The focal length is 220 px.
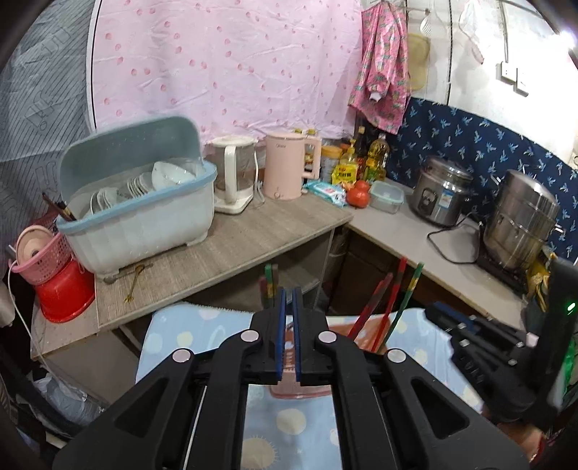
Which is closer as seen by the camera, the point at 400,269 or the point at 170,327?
the point at 400,269

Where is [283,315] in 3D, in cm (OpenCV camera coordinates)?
(-0.3, 3.6, 9.5)

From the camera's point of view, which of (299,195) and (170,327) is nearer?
(170,327)

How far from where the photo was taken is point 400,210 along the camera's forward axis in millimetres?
873

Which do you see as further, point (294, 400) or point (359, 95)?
point (359, 95)

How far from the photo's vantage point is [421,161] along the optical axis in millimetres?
1005

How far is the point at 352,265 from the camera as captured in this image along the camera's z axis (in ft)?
3.181

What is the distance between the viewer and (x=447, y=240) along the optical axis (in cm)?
71.7

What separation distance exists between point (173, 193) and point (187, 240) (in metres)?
0.155

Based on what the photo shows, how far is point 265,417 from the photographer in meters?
0.276

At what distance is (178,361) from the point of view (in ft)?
0.207

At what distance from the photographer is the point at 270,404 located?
298 millimetres

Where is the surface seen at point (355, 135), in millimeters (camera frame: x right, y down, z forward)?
(350, -524, 1060)

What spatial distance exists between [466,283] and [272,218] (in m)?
0.657

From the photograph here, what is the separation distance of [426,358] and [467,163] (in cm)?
93.9

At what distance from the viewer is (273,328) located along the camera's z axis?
86 mm

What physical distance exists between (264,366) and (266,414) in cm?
33.1
